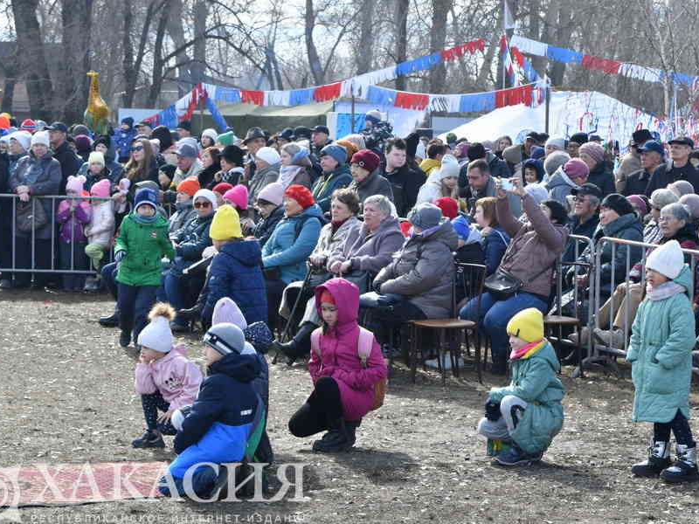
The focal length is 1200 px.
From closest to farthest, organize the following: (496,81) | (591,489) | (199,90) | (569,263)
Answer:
(591,489) < (569,263) < (199,90) < (496,81)

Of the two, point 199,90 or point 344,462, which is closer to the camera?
point 344,462

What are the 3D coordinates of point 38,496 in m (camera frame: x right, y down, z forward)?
(-1.66, 1.25, 6.41)

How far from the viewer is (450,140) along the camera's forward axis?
2071 cm

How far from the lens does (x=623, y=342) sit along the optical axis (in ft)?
34.3

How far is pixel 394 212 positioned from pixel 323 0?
40.9 m

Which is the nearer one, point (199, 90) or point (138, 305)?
point (138, 305)

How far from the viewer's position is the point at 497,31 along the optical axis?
1577 inches

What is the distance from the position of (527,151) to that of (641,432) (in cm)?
973

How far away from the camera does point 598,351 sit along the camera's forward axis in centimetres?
1077

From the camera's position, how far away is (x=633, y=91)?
116ft

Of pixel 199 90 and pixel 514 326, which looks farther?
pixel 199 90

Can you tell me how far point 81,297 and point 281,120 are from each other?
62.0 feet

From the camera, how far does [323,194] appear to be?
13.1m

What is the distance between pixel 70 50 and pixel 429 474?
99.9 feet

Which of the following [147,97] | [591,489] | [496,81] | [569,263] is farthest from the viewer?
[147,97]

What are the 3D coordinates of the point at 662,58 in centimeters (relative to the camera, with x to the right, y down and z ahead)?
(580, -378, 2220)

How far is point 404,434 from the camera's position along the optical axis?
27.5 feet

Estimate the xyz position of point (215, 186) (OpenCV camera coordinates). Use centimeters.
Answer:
(-149, -84, 1336)

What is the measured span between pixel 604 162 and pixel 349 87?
566 inches

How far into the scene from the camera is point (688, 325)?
7.11m

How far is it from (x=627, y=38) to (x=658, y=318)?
26054 millimetres

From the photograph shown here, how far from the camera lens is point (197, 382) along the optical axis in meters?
7.57
